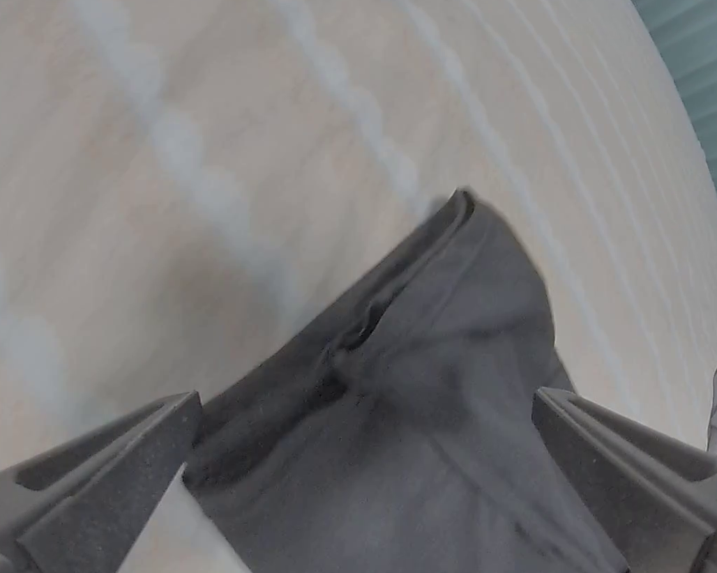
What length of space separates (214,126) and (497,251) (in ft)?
0.469

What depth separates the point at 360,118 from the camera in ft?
0.491

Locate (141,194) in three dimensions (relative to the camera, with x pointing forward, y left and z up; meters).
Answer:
(0.104, 0.070, 0.027)

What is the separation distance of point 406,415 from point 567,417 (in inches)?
3.09

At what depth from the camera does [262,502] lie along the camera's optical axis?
116 millimetres

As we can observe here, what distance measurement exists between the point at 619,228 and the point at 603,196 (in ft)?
0.121

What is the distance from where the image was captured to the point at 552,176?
9.05 inches

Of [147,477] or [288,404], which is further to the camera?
[288,404]

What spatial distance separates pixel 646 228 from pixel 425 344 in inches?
13.99

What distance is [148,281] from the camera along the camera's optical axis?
10.5 cm

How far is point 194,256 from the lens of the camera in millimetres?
113

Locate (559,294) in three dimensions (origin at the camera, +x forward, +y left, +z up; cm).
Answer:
(21.8, -12.9, -0.8)

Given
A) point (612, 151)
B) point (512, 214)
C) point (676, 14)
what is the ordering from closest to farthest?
1. point (512, 214)
2. point (612, 151)
3. point (676, 14)

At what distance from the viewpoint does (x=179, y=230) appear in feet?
0.363

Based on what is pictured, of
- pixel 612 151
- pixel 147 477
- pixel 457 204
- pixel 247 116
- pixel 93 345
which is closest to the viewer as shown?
pixel 147 477

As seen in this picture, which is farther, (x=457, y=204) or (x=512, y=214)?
(x=512, y=214)

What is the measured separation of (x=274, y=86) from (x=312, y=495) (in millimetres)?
157

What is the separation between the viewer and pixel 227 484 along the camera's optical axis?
11.2cm

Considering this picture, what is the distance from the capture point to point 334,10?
0.480 feet

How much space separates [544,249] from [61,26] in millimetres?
269

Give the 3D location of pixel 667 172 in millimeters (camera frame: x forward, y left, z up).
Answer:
(442, -491, 161)

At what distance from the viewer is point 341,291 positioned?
14.0 cm

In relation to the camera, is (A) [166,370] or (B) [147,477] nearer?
(B) [147,477]
